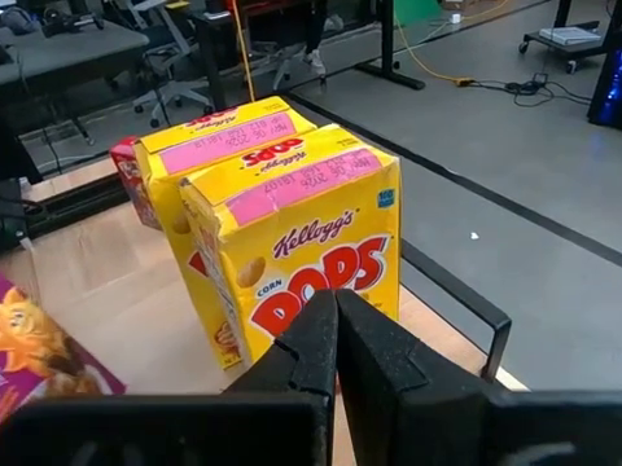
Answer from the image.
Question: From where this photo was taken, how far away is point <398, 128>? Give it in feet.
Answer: 9 feet

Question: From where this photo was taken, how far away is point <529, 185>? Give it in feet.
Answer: 7 feet

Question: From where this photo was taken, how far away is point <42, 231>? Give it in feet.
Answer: 2 feet

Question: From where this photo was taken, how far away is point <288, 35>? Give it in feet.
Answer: 10 feet

